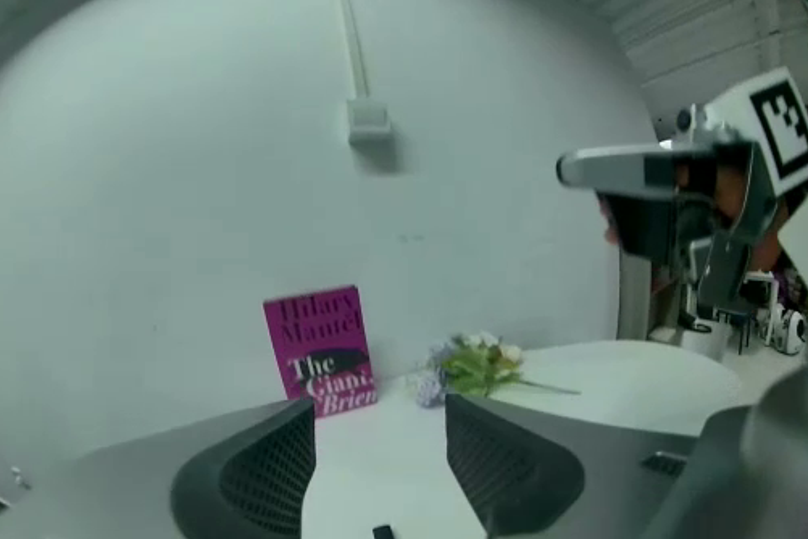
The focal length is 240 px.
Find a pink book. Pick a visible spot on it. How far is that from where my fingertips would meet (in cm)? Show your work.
Where the fingertips would meet: at (396, 393), depth ~ 11.0 cm
Pink book: at (320, 347), depth ~ 40.3 cm
Ahead = object depth - fingertip depth = 40.3 - 11.0 = 29.3 cm
Right of the fingertips ~ -11.0 cm
Down from the fingertips ~ 6.0 cm
Distance = sqrt(ahead**2 + right**2 + down**2) = sqrt(29.3**2 + (-11.0)**2 + 6.0**2) = 31.9 cm
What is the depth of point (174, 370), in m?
0.41
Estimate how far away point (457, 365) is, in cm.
41.1
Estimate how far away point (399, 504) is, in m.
0.23
